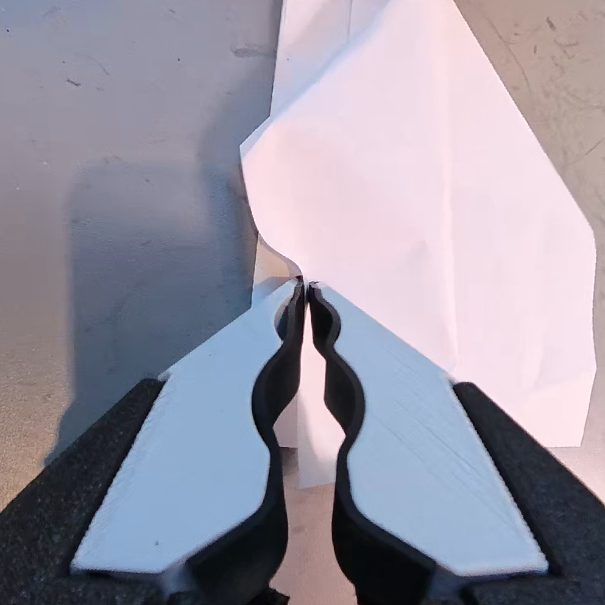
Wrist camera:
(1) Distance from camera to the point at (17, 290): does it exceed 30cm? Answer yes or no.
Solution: No.
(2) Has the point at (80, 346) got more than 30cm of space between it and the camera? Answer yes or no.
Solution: No.
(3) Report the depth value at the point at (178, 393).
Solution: 9.3cm.
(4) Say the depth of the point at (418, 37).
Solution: 18.7cm.
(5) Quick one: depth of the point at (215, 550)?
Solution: 6.4cm.
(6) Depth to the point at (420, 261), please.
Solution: 17.4cm.
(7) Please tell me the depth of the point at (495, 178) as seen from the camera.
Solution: 19.2cm.
